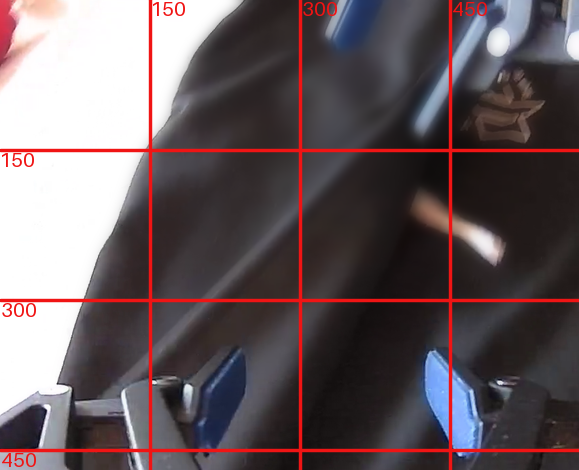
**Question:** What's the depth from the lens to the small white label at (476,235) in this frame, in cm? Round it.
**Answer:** 21

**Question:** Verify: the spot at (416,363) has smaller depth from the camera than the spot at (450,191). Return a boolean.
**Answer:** True

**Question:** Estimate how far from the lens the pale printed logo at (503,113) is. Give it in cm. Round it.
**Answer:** 24

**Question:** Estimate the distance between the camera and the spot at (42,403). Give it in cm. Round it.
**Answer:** 9

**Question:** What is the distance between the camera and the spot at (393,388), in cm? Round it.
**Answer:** 19

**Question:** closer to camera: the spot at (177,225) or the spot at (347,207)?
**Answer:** spot at (347,207)

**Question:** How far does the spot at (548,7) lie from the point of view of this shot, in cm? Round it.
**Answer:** 13

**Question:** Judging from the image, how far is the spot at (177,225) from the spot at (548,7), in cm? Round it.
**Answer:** 20

